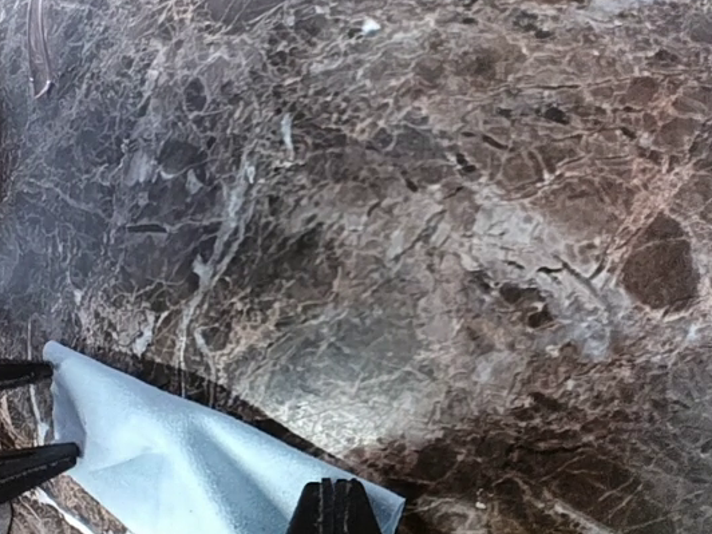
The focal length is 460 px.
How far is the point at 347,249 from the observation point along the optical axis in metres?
0.10

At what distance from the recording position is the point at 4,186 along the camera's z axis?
165mm

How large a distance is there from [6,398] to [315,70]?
203 millimetres

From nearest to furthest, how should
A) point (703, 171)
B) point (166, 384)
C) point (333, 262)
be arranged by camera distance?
point (703, 171) → point (333, 262) → point (166, 384)

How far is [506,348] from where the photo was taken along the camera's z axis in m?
0.08

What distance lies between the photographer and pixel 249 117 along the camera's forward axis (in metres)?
0.11

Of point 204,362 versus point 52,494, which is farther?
point 52,494

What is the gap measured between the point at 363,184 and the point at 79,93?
12.1 cm

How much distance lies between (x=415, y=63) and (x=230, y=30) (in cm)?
5.5

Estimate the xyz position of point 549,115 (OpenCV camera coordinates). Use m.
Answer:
(0.037, -0.029, 0.080)

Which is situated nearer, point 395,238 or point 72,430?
point 395,238

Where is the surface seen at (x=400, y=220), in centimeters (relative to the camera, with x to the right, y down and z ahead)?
(0.9, -0.9, 9.2)

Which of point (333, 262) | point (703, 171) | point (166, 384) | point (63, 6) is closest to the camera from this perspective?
point (703, 171)

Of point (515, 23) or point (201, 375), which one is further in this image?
point (201, 375)

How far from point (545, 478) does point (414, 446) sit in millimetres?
28

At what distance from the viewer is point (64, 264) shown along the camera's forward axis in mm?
141

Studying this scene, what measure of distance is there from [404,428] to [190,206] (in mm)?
77

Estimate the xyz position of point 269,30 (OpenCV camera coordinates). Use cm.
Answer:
(-2.1, -6.1, 10.5)

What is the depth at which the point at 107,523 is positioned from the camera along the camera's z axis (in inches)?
5.39

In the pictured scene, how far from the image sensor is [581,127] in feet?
0.25

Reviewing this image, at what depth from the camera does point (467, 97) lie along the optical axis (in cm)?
8.6

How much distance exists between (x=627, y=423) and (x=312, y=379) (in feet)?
0.22

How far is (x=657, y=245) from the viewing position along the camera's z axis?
0.07 m
